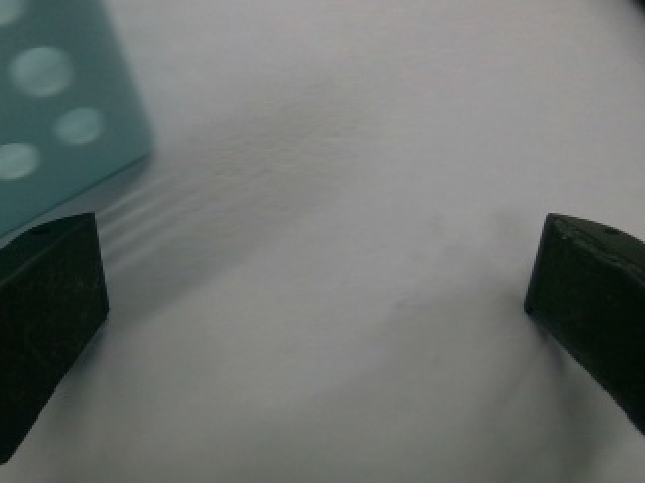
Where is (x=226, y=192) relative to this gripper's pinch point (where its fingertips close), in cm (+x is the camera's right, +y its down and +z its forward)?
(-2.1, -0.8, 0.2)

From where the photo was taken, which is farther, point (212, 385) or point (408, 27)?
point (408, 27)

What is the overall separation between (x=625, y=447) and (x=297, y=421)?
0.216 ft

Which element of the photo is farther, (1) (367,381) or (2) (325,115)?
(2) (325,115)

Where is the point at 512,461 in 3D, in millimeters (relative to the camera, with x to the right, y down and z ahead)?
(37, 43, 89)

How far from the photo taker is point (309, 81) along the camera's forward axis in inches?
4.97

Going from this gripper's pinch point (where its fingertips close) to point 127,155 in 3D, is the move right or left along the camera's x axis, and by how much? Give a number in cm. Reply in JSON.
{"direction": "left", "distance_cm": 4.5}

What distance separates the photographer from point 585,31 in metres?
0.14

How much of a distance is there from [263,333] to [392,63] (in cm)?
8.8

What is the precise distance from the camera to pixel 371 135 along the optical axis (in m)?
0.12

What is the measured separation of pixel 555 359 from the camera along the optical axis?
9.8 centimetres

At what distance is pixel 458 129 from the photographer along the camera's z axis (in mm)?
122

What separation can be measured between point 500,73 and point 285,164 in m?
0.07

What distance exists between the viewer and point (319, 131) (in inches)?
4.68

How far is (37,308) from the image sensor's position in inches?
2.51

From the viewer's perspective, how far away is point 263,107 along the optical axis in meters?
0.12

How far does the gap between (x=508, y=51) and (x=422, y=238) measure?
71mm

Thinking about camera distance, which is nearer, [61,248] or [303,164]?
[61,248]

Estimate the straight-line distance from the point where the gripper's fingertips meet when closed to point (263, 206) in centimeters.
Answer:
1.2

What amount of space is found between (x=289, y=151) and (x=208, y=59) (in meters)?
0.04

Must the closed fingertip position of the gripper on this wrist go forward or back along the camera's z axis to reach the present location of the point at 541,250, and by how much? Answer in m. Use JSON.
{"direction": "back", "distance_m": 0.022}

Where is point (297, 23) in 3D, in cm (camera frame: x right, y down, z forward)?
(-0.8, -6.8, 13.6)

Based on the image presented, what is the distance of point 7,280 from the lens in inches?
2.29

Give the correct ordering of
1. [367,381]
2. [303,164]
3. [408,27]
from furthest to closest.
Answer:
[408,27], [303,164], [367,381]

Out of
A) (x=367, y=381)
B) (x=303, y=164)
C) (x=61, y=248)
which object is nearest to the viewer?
(x=61, y=248)

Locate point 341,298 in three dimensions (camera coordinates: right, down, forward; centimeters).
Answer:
(0.4, 1.3, 9.9)

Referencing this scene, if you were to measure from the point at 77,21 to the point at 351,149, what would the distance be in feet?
0.22
